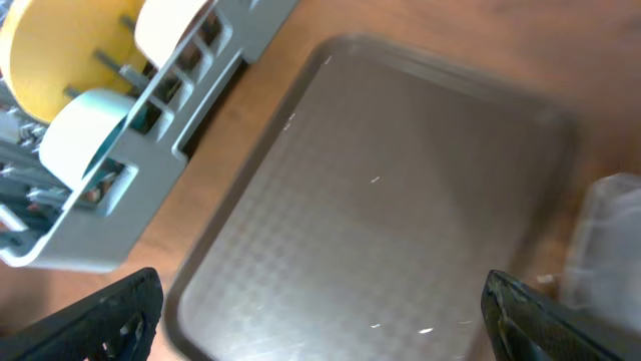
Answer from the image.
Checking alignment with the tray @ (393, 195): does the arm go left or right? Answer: From what I can see, right.
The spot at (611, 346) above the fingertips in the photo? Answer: No.
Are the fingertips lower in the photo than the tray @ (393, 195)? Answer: Yes.
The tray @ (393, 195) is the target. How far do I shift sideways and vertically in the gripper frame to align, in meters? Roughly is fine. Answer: You'd move 0.08 m right and 0.08 m down.
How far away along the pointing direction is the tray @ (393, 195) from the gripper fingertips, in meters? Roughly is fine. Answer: That'd be 0.23 m.
